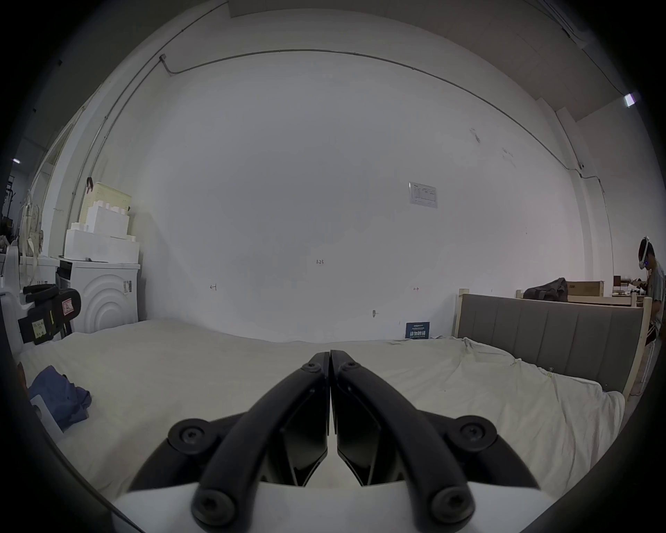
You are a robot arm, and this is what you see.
Can you tell how far the spot at pixel 405,207 is from the camera? (in cm)
119.7cm
Please report the distance between the lens and the spot at pixel 391,278. (in cm)
116.7cm
Quick one: depth of the spot at pixel 499,213? (in cm)
129.0cm
Is the spot at pixel 426,302 nearer than 200cm to the camera or not? Write 1 for yes and 0 for no.
1
From this vantage point, how far off is the spot at pixel 394,279? (in cm)
116.9cm
